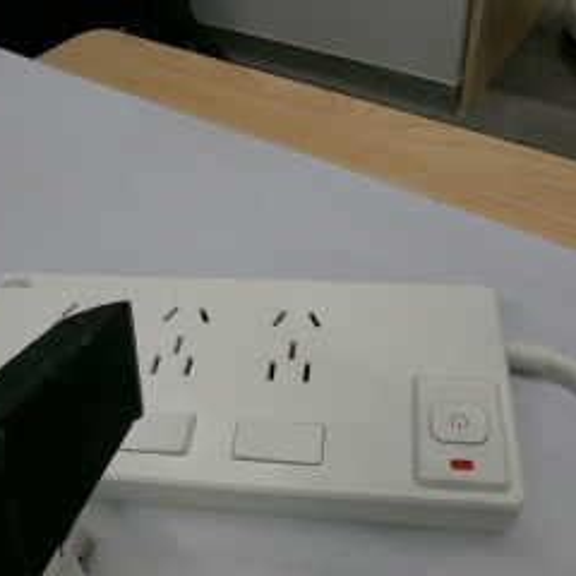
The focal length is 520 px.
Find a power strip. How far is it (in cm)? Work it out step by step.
Pixel: (327, 390)
Endpoints: (206, 508), (223, 280)
Size in pixels = √((223 - 206)² + (508 - 280)²) = 229 px
True size ≈ 8.7 cm
Distance = focal length × true size / size in pixels = 520 × 8.7 / 229 = 19.8 cm
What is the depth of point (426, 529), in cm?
17.0
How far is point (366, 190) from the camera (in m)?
0.283
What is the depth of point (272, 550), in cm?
17.1
